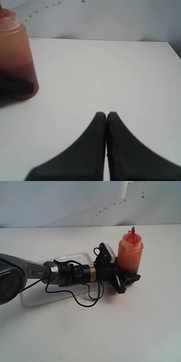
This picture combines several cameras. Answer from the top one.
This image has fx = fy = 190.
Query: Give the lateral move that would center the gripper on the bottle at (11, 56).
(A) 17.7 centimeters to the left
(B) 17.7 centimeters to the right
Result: A
